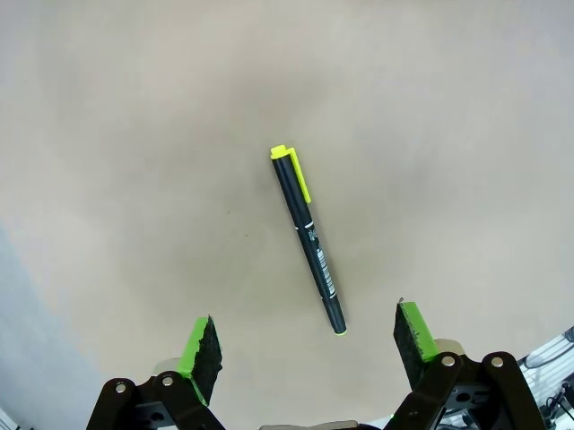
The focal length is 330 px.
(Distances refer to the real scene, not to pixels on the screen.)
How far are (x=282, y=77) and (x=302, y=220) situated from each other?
8.2 cm

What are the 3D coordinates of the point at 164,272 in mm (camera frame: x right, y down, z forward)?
(-83, 38, 211)

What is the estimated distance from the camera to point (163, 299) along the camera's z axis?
0.218 metres

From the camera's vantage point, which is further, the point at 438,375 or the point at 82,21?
the point at 82,21

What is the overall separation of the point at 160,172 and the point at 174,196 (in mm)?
18

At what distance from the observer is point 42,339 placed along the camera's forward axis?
0.245 m

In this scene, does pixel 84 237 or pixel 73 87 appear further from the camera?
pixel 84 237

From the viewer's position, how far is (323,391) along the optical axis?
0.808 ft

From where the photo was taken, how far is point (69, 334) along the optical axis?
0.784 ft

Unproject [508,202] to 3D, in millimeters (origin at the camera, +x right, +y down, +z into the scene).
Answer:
(154, -10, 187)

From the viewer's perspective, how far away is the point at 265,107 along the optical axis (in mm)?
174

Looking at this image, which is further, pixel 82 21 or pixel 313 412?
pixel 313 412

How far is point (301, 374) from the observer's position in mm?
239

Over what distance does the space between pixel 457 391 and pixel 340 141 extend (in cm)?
14.0

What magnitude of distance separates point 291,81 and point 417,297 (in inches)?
6.55

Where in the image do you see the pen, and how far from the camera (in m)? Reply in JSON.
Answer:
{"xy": [308, 238], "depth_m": 0.189}

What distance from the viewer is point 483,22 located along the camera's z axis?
0.485 feet

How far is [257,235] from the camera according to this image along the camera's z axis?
19.9 centimetres
